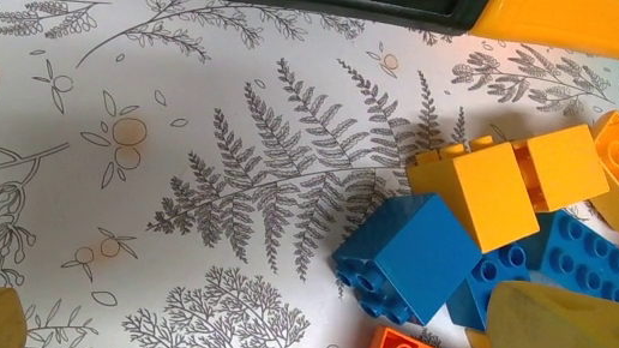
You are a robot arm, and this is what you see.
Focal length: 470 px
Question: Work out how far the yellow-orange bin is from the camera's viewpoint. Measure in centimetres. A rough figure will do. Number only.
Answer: 20

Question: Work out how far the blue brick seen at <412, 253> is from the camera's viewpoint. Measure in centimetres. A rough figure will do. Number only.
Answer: 17

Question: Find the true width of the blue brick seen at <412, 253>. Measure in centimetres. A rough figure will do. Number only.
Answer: 5

